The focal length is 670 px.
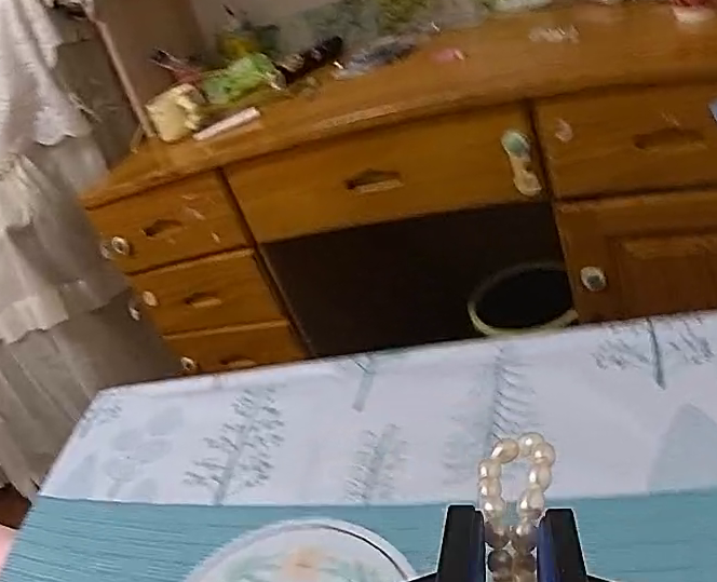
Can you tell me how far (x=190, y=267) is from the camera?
3.898 ft

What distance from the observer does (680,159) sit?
790 mm

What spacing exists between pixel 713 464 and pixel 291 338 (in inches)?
35.64

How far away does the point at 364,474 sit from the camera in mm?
505

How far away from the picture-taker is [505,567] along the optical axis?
11.7 centimetres

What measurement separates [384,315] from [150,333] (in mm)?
630

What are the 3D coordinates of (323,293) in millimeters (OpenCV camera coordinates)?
(-60, 3, 1129)

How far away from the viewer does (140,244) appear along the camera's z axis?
3.918 feet

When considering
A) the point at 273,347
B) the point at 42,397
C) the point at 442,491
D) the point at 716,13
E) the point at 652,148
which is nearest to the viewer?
the point at 442,491

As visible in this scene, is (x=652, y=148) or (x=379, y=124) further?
(x=379, y=124)

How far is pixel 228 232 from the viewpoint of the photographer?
1.117 metres

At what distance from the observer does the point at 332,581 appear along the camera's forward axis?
0.431 m

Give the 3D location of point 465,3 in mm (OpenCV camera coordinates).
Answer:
(197, -607, 1287)

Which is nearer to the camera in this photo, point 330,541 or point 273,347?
point 330,541

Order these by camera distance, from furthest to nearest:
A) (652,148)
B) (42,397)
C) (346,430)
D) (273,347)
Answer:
(42,397)
(273,347)
(652,148)
(346,430)

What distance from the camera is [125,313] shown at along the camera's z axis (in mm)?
1411

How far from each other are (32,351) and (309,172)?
0.773 meters

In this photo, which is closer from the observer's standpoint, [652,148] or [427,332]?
[652,148]

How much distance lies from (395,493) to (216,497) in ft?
0.572

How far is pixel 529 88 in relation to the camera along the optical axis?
0.819m

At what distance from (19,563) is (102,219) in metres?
0.736

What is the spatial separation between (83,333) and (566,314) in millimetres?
974

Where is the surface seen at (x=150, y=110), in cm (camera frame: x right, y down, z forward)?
(-45.7, -38.8, 134.2)
